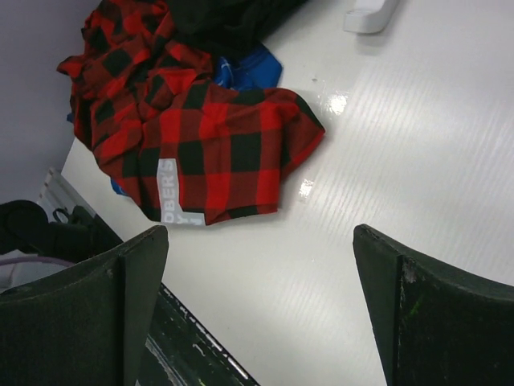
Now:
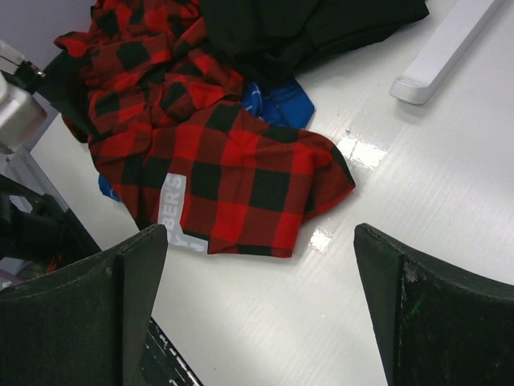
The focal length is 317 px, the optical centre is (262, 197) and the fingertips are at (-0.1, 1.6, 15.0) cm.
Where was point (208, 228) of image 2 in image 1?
[202, 202]
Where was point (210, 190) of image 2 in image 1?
[196, 165]
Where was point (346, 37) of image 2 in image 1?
out of view
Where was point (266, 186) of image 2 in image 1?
[242, 149]
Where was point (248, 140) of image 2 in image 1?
[218, 110]
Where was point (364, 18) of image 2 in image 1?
out of view
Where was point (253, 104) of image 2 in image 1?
[224, 77]
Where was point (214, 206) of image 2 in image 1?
[203, 180]
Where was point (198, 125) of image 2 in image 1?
[176, 108]
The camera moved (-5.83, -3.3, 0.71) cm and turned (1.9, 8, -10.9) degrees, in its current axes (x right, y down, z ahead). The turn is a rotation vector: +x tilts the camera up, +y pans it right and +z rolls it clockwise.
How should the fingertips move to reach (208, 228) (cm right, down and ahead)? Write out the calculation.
Same point in image 1: (202, 202)
Lens distortion: small
Without the rotation = (202, 202) rotated by (-1.9, -8, 10.9) degrees = (154, 197)
Disparity in x = 154 - 208 = -54 px
Pixels from centre = 154 - 262 = -108 px
Depth = (focal length · move right - pixels from centre · move ahead) / disparity = (317 · (-5.83) - (-108) · 0.71) / (-54) = (-1848.11 - (-76.68)) / (-54) = -1771.43 / (-54) = 32.8 cm
Right of the camera = (x - centre x) · depth / focal length = (208 - 262) · 32.8 / 317 = -5.6 cm
Down from the camera = (y - centre y) · depth / focal length = (228 - 197) · 32.8 / 317 = 3.2 cm
Offset = (right, down, depth) - fingertips = (-5.6, 3.2, 32.8) - (-0.1, 1.6, 15.0) = (-5.5, 1.6, 17.8) cm
Between the fingers? no
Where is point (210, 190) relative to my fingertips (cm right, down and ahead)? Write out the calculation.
Same point in image 1: (196, 165)
Lens distortion: small
Without the rotation = (196, 165) rotated by (-1.9, -8, 10.9) degrees = (155, 158)
Disparity in x = 155 - 210 = -55 px
Pixels from centre = 155 - 262 = -107 px
Depth = (focal length · move right - pixels from centre · move ahead) / disparity = (317 · (-5.83) - (-107) · 0.71) / (-55) = (-1848.11 - (-75.97)) / (-55) = -1772.14 / (-55) = 32.2 cm
Right of the camera = (x - centre x) · depth / focal length = (210 - 262) · 32.2 / 317 = -5.3 cm
Down from the camera = (y - centre y) · depth / focal length = (190 - 197) · 32.2 / 317 = -0.7 cm
Offset = (right, down, depth) - fingertips = (-5.3, -0.7, 32.2) - (-0.1, 1.6, 15.0) = (-5.2, -2.3, 17.2) cm
Between the fingers? no
